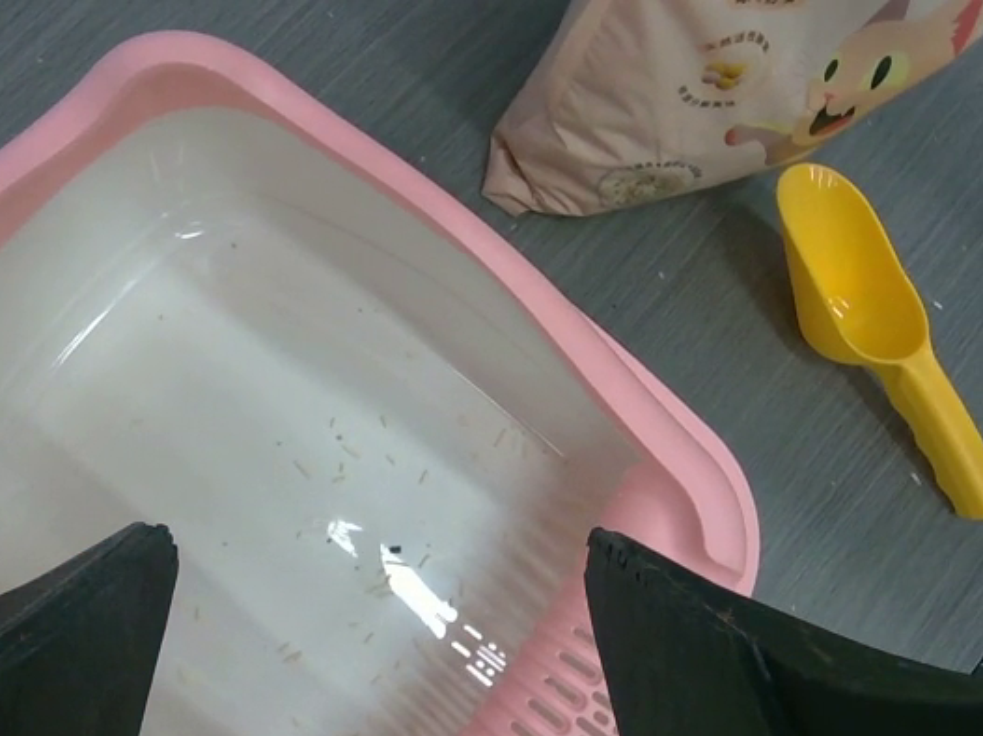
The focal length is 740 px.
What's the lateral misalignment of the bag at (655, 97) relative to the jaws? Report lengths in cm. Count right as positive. 12.0
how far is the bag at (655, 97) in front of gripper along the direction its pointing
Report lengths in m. 0.240
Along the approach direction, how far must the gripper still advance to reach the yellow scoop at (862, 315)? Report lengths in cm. 24.1
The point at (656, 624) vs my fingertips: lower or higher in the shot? lower
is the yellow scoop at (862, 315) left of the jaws no
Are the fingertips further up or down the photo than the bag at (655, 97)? down
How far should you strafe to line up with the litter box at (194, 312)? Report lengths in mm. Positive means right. -100
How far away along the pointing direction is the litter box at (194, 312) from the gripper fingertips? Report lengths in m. 0.225
